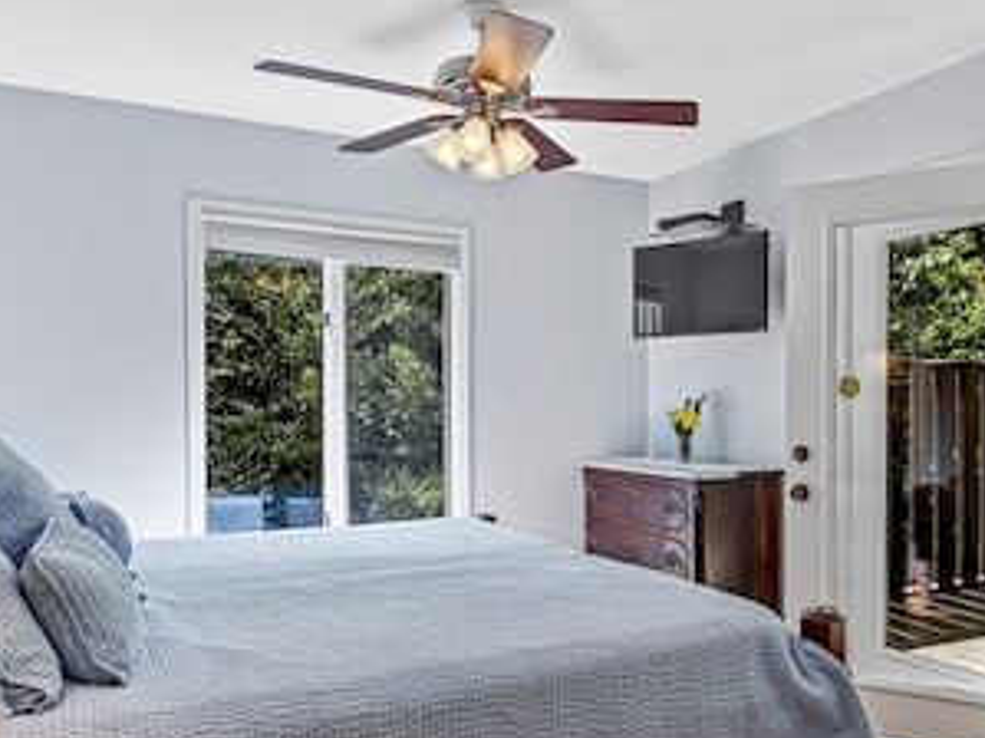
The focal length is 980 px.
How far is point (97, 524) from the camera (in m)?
2.536
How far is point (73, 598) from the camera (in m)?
1.620
